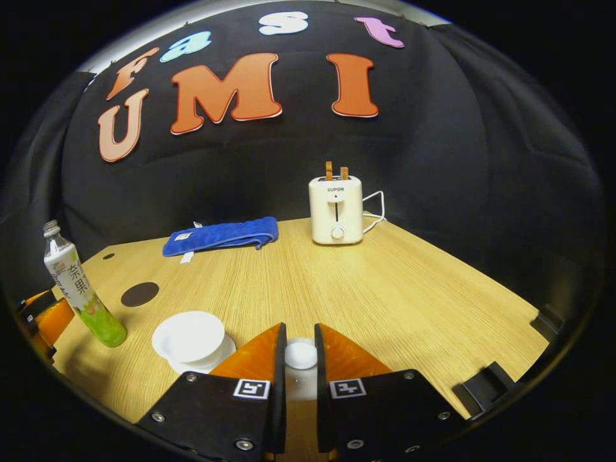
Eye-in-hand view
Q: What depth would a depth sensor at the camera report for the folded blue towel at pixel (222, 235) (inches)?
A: ~21.9 inches
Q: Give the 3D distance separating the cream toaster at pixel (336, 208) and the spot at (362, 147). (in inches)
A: ~14.6 inches
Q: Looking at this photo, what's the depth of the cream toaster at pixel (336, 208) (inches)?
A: ~18.8 inches
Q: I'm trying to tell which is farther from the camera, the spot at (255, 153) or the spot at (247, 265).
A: the spot at (255, 153)
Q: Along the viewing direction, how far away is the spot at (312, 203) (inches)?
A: ~19.7 inches
